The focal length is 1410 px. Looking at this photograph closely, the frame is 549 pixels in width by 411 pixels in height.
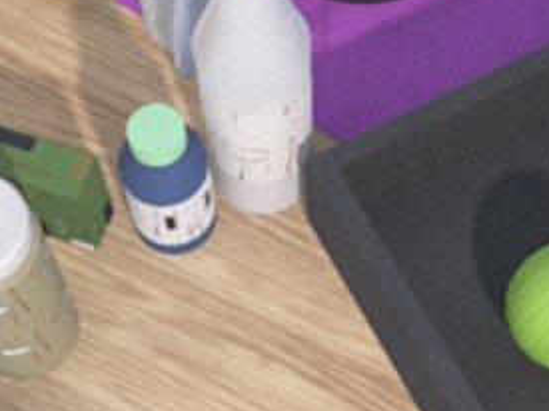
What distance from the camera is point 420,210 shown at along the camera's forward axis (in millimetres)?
828

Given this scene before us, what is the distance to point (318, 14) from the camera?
891 millimetres

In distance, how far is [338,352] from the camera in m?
0.793

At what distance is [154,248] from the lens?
822mm
